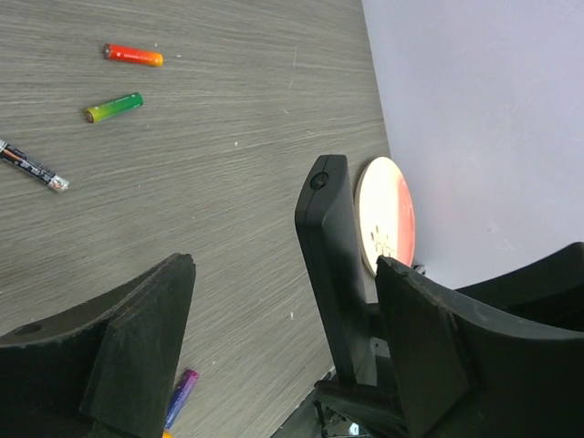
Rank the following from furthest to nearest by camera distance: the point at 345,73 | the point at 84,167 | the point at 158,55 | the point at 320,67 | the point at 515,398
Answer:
the point at 345,73
the point at 320,67
the point at 158,55
the point at 84,167
the point at 515,398

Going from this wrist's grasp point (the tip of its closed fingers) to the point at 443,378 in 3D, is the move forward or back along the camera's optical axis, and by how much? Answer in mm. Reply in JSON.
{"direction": "back", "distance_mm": 65}

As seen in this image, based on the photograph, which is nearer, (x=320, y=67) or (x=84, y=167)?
(x=84, y=167)

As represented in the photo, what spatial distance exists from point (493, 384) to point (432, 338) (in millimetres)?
27

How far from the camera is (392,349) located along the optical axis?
12.5 cm

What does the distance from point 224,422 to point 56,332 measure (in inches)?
11.39

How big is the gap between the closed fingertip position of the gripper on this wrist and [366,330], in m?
0.054

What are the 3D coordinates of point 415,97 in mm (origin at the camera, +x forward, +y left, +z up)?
(627, -216, 218)

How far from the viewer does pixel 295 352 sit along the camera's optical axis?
395mm

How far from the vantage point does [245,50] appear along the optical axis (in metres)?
0.371

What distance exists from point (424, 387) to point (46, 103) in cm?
26.1

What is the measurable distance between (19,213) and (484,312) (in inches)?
9.61

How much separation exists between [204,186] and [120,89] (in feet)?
0.325

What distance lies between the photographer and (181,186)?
299 millimetres

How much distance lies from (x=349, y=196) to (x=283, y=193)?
28.3 centimetres

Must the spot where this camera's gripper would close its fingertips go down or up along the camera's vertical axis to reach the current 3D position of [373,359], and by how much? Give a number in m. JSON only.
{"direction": "down", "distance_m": 0.051}

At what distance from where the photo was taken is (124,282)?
10.04 inches

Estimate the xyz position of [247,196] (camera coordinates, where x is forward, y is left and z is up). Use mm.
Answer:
(358, 45, 24)

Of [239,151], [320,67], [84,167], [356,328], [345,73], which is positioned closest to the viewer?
[356,328]

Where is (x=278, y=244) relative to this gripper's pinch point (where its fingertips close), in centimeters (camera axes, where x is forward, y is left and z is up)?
(23.9, 1.2, -0.7)

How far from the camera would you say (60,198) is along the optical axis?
0.227 metres

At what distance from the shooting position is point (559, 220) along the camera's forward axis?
563 mm

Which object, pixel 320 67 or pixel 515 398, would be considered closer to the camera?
pixel 515 398

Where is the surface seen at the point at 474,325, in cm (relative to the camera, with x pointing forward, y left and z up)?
(7.5, -3.8, -2.2)

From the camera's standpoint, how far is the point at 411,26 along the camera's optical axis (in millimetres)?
601

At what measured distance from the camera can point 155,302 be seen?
10.4 centimetres

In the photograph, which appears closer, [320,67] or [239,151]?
[239,151]
